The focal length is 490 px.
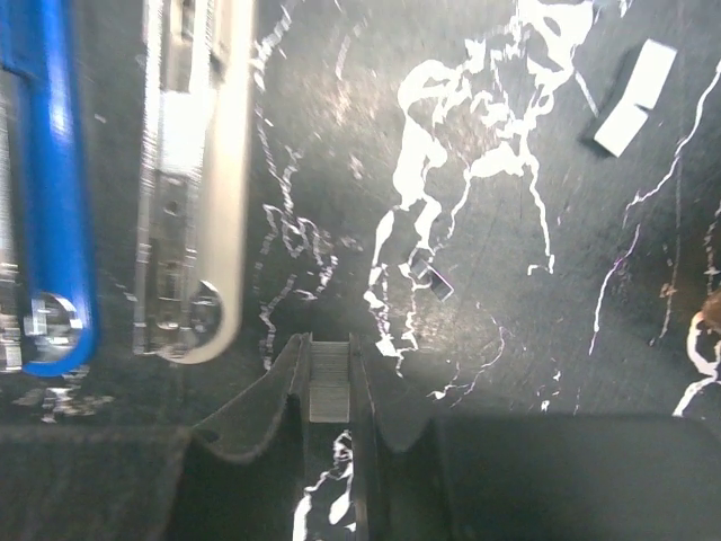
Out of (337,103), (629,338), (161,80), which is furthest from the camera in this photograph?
(629,338)

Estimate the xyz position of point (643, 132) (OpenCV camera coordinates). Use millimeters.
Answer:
(105, -51, 185)

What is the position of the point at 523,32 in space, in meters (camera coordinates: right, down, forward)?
(0.057, -0.084, 0.175)

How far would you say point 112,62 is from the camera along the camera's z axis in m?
0.166

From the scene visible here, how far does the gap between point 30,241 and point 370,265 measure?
120 millimetres

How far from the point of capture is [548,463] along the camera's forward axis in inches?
1.40

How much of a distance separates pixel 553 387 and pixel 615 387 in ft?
0.086

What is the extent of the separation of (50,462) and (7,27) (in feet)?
0.520

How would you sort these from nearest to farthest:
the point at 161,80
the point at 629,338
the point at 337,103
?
the point at 161,80
the point at 337,103
the point at 629,338

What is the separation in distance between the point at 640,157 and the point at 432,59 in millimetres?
87

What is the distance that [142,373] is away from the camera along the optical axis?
189 mm

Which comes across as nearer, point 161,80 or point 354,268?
point 161,80

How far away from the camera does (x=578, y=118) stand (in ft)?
0.598

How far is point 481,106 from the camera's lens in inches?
7.04

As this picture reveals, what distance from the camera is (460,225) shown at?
187 mm

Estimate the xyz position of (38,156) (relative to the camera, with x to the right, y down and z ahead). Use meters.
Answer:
(-0.111, -0.039, 0.162)

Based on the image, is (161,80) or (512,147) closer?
(161,80)

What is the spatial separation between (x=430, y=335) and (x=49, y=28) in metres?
0.172

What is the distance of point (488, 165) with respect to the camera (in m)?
0.183

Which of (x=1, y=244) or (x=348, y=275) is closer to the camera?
(x=1, y=244)

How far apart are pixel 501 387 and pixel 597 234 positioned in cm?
7.0

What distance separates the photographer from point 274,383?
4.02 inches

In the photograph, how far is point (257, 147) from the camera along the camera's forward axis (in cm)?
17.5
